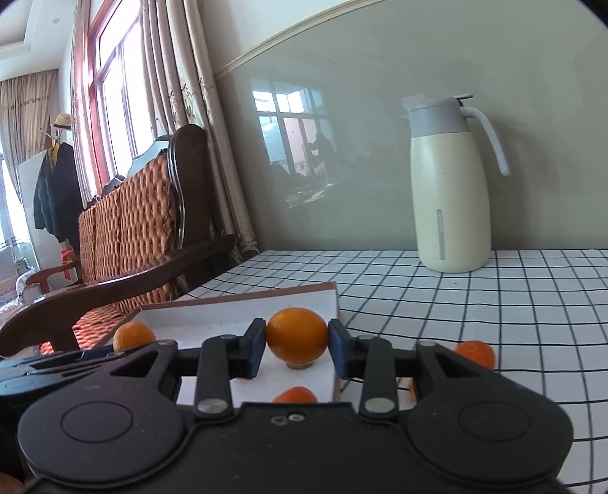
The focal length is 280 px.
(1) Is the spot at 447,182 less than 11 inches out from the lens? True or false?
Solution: False
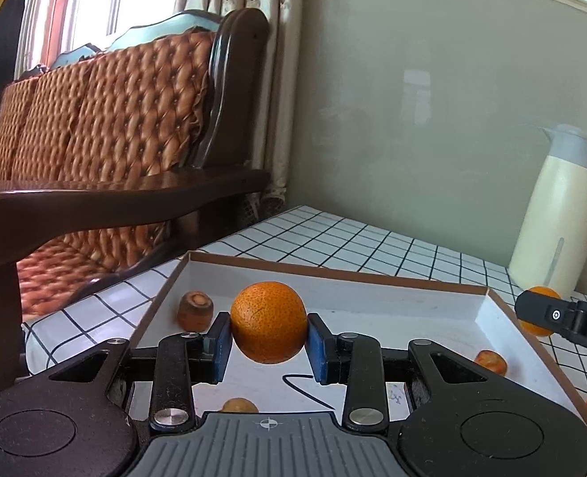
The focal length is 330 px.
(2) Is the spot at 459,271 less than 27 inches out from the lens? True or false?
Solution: True
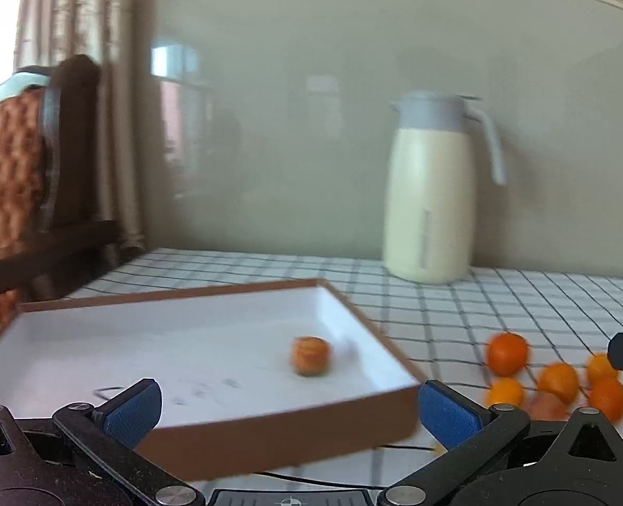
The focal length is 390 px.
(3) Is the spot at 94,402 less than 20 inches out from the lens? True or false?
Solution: True
